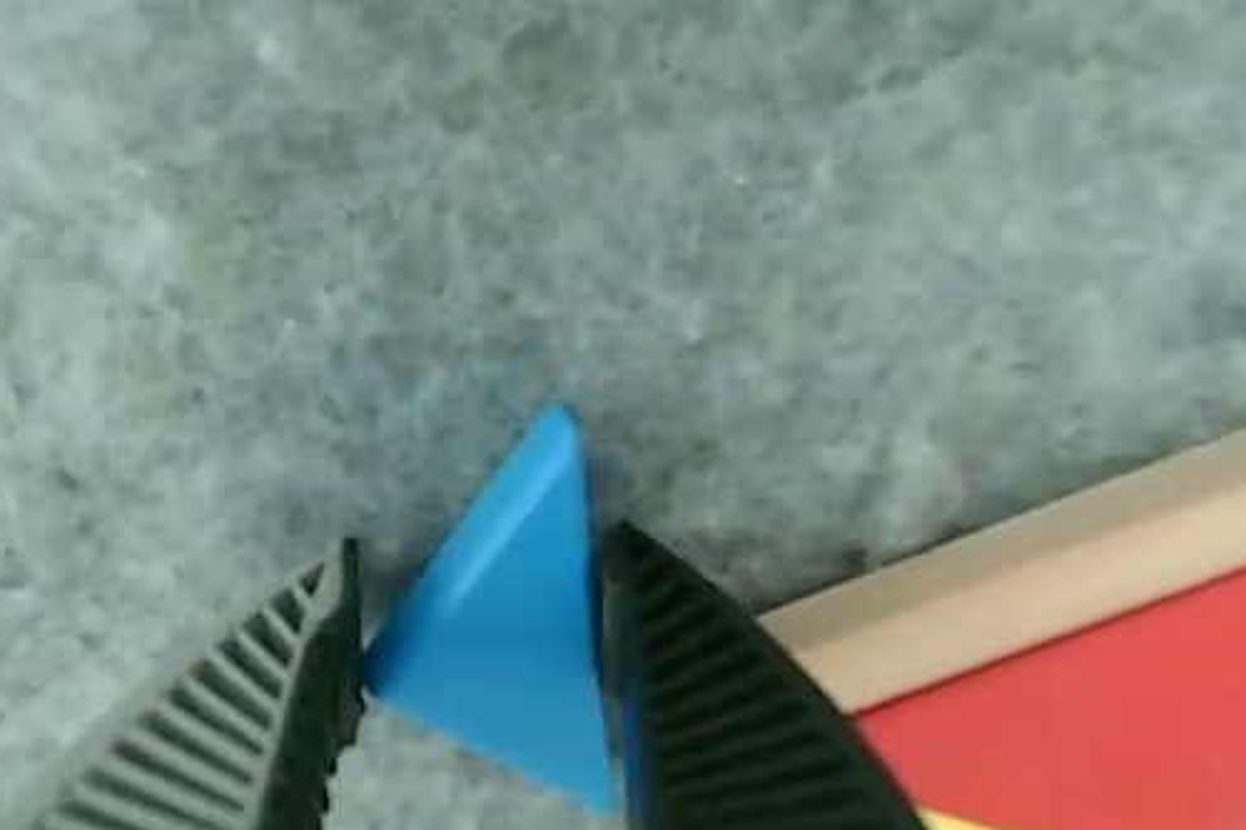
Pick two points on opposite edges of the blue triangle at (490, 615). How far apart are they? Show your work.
Actual size: about 2.1 cm
Opposite edges: (382, 625), (593, 606)
Apparent size = sqrt((593 - 382)^2 + (625 - 606)^2) = 212 px
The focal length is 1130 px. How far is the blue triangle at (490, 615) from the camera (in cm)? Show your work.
Depth = focal length * actual size / apparent size = 1130 * 2.1 / 212 = 11.2 cm
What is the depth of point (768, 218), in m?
0.10
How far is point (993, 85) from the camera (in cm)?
10.2
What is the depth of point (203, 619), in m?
0.12
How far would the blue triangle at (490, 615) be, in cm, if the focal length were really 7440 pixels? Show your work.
Depth = focal length * actual size / apparent size = 7440 * 2.1 / 212 = 73.7 cm
